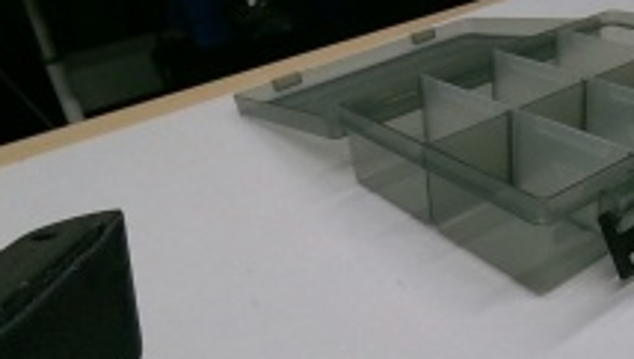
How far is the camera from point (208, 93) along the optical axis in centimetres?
48.5

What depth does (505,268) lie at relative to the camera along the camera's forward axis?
23.8 centimetres

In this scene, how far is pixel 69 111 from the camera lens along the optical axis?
5.210ft

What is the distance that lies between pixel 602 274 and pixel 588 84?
0.101 metres

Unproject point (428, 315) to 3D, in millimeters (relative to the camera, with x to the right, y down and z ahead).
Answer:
(40, 49, 225)

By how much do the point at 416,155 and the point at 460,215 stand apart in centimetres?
3.0

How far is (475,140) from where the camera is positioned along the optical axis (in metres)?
0.264

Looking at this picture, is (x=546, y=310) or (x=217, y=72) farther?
(x=217, y=72)

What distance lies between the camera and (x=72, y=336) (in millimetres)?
78

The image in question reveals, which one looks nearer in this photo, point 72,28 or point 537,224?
point 537,224

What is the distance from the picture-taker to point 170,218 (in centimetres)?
32.2

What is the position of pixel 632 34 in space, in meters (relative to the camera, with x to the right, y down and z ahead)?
(0.185, -0.086, 0.361)

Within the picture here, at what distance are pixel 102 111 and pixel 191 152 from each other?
4.286ft

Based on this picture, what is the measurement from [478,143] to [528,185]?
30 millimetres

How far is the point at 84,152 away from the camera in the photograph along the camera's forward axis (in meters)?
0.411

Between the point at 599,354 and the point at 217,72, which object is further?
the point at 217,72

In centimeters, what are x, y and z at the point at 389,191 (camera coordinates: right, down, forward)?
(3.4, 0.6, 29.8)

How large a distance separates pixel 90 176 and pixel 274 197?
11.7 centimetres

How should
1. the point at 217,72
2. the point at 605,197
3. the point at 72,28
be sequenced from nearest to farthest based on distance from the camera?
the point at 605,197 < the point at 217,72 < the point at 72,28

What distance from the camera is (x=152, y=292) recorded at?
0.880ft

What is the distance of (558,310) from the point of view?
215mm

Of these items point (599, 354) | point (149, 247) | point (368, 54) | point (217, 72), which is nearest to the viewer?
point (599, 354)

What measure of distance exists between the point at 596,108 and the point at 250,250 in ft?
0.559
